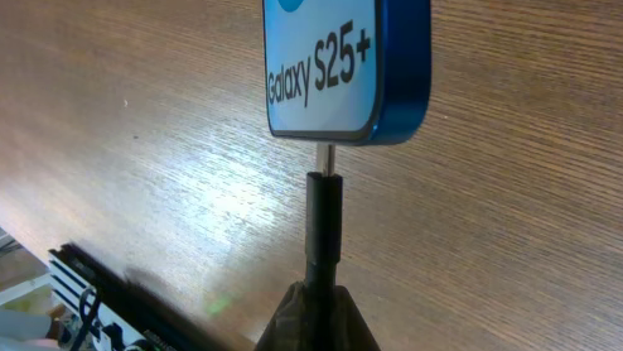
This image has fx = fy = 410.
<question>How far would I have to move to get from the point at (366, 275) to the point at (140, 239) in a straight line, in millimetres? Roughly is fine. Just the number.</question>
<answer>236</answer>
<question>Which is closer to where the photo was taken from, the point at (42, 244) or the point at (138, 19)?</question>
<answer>point at (138, 19)</answer>
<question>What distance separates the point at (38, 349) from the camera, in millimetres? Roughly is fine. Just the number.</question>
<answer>1347</answer>
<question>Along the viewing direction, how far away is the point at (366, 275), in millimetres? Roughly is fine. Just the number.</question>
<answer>253</answer>
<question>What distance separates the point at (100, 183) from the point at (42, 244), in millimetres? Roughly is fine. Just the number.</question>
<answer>193</answer>
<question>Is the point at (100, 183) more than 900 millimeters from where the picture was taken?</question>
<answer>No.</answer>
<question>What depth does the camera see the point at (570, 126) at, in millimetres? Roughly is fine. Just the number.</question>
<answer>171</answer>
